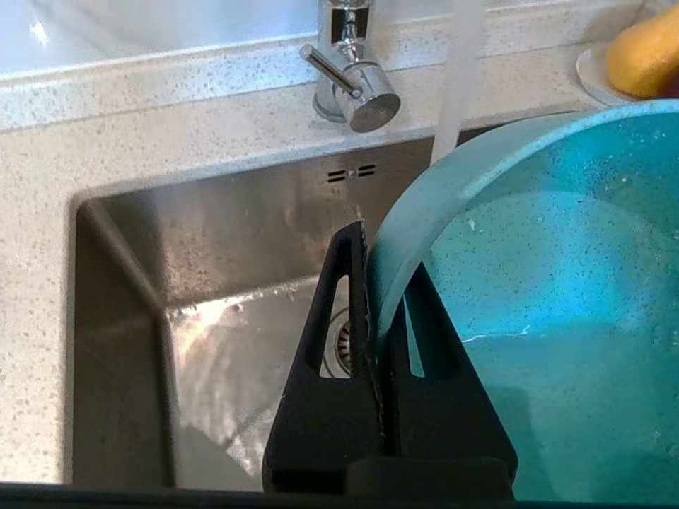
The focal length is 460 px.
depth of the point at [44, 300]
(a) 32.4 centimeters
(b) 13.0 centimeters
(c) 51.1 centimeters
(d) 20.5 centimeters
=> a
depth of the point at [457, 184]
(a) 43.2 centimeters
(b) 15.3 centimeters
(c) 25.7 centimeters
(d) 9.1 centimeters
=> d
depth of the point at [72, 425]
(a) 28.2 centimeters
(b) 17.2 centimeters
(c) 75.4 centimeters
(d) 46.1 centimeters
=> a
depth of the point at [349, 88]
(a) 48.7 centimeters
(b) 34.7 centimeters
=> b
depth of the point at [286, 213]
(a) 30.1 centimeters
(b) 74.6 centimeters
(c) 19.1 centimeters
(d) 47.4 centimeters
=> d
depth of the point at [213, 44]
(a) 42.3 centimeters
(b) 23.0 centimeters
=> a
